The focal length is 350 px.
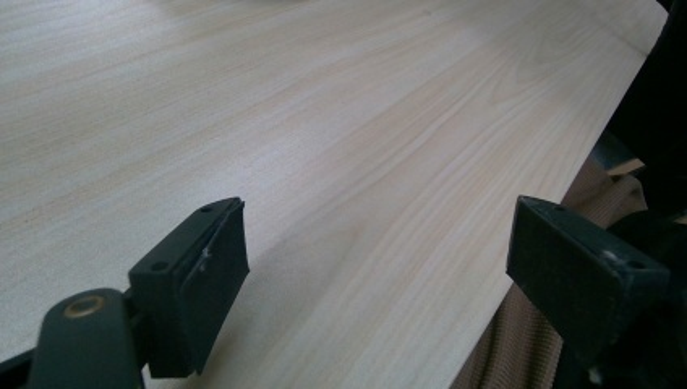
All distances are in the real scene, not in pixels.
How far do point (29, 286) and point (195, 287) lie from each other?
78 mm

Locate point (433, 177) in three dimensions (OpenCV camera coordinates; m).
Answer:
(0.047, -0.009, 0.185)

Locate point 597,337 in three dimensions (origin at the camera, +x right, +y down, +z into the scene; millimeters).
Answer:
(48, 27, 66)

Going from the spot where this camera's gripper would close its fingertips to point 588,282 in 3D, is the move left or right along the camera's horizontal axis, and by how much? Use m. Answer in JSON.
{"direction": "right", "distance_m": 0.038}

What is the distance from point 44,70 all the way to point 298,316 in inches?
5.48

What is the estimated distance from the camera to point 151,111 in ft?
0.481

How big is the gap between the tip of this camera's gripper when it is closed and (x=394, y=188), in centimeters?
6.2

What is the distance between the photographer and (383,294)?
14.8 cm

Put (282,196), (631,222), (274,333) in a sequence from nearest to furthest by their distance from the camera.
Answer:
(274,333) < (282,196) < (631,222)

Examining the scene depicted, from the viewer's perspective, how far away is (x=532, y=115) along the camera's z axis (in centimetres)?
24.1

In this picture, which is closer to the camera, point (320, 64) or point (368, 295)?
point (368, 295)

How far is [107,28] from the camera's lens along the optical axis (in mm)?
156

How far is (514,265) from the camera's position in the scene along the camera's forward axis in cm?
9.4

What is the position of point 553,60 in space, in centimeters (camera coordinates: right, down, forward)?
(17.2, -11.0, 28.6)

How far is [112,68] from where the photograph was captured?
14.9 centimetres

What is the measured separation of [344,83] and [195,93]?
0.253ft

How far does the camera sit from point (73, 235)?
4.63 inches

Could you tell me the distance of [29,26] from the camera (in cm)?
14.4

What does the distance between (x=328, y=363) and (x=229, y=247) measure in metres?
0.068

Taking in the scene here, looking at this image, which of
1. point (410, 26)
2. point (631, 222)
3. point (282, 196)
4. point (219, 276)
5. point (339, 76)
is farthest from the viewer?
point (631, 222)

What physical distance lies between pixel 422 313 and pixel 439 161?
0.083 meters

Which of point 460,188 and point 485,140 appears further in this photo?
point 485,140

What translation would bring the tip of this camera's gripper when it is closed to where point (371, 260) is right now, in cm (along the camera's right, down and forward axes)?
(0.3, 2.1, 3.9)

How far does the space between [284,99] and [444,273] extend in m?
0.113

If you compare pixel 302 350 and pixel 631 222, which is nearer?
pixel 302 350

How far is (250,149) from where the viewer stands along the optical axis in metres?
0.155

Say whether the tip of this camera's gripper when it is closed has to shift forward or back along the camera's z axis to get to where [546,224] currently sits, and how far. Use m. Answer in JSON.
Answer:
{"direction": "back", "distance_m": 0.034}
